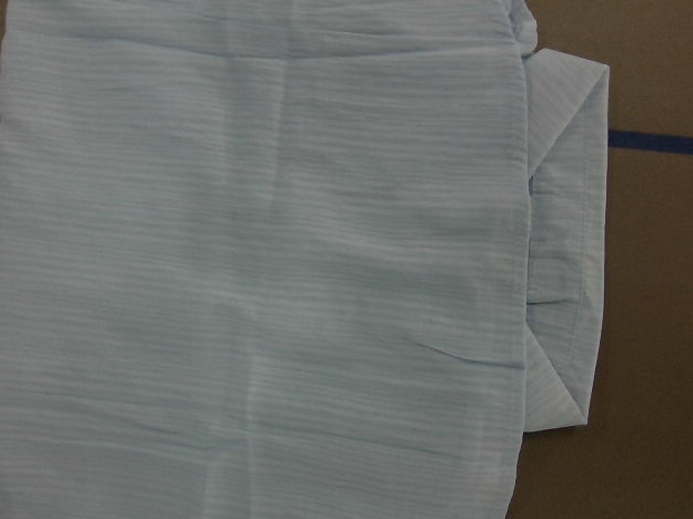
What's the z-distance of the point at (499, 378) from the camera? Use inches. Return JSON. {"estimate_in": 11.2}
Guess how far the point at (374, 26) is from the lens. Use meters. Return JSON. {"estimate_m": 0.311}
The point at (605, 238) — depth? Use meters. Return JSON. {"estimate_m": 0.288}
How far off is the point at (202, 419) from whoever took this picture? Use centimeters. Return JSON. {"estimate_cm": 30.9}
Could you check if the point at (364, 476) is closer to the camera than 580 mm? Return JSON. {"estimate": true}
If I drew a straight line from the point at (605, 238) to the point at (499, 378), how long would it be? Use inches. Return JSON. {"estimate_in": 3.9}
